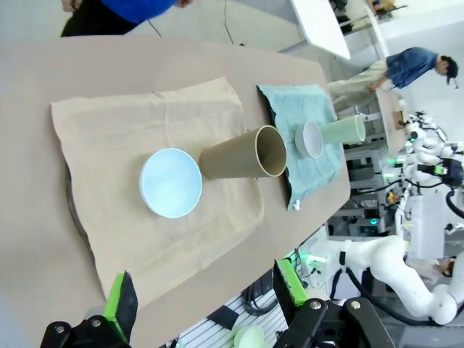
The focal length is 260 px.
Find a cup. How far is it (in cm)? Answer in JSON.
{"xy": [255, 154], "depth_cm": 40.4}
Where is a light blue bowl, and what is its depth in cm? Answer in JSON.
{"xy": [170, 184], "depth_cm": 42.8}
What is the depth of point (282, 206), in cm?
71.4
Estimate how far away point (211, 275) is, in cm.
53.1
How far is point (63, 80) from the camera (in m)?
0.356
